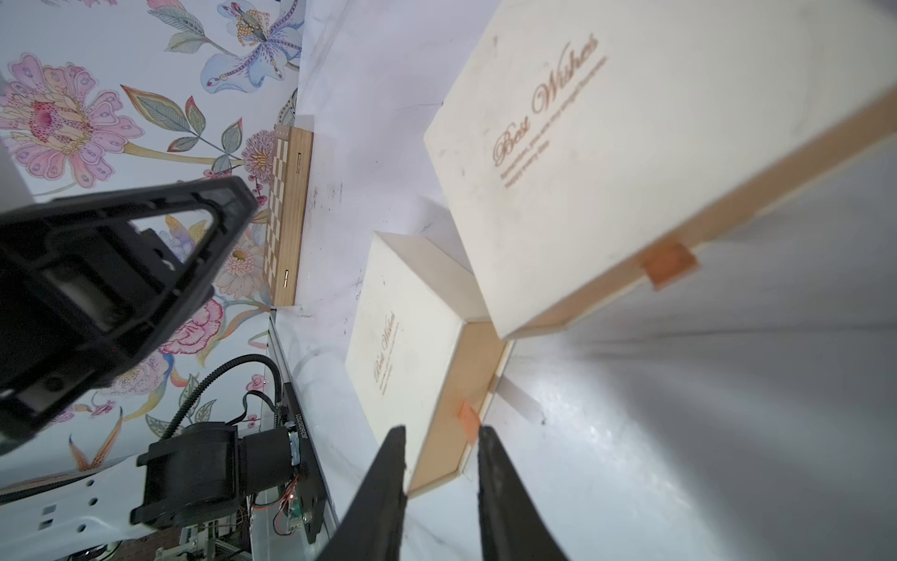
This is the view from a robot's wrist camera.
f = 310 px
Tell me how much farther the gripper must advance to line up with the jewelry box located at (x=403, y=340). A rough figure will do.
5 cm in the pointing direction.
The jewelry box right of the gripper? Yes or no?
No.
